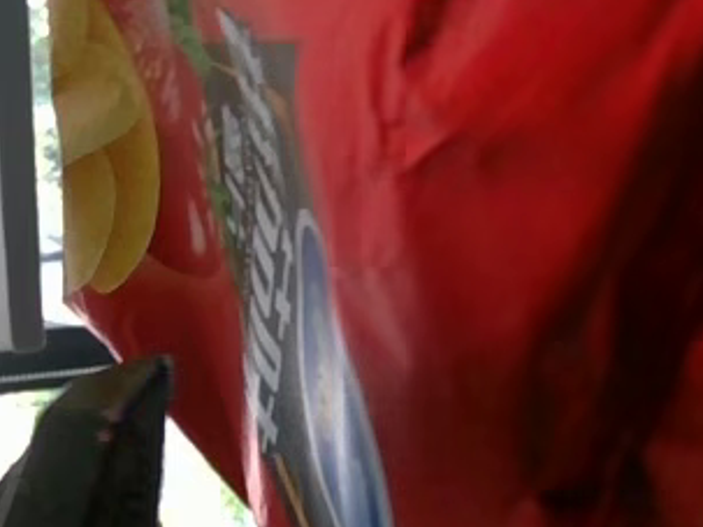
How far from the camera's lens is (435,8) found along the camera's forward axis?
0.06 metres

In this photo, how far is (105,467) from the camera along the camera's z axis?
0.239 feet

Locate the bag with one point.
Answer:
(516, 212)

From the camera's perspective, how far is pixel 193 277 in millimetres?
162

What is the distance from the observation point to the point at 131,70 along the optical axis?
160 millimetres
